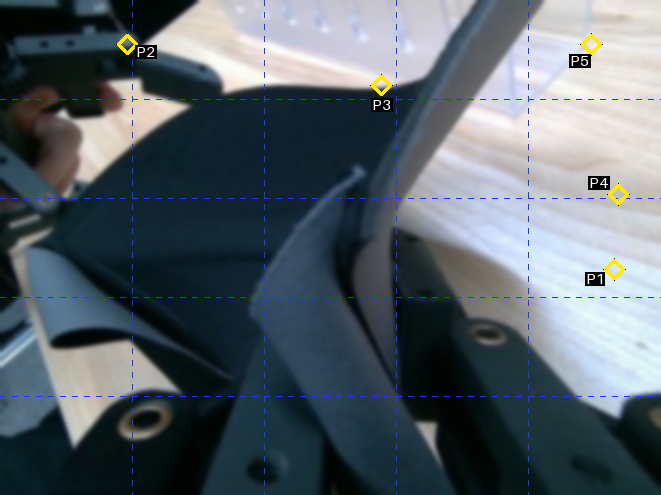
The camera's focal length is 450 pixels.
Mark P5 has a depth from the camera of 24.4 centimeters.
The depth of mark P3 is 29.2 centimeters.
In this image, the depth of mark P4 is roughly 18.9 centimeters.
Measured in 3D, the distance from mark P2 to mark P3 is 15.6 centimeters.
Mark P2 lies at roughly 19.7 centimeters from the camera.
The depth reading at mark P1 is 17.3 centimeters.
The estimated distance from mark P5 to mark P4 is 10.7 centimeters.
